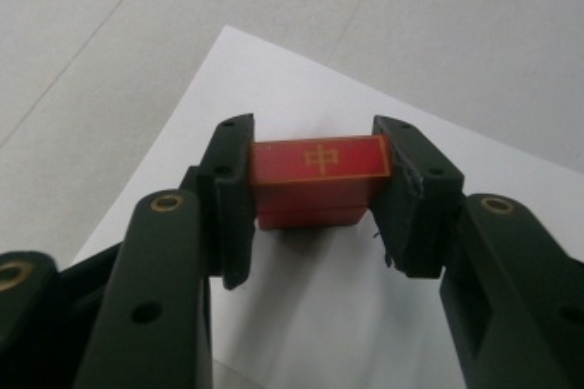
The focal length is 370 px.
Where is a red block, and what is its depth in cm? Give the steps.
Location: (314, 179)
Edge pixels: (254, 186), (386, 178)
Size in the image = sqrt((386 - 254)^2 + (186 - 178)^2) = 132 px
True size ≈ 2.8 cm
Depth = focal length * true size / size in the image = 370 * 2.8 / 132 = 7.8 cm
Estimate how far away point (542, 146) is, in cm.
13.2
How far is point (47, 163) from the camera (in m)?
0.131
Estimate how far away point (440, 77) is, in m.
0.142
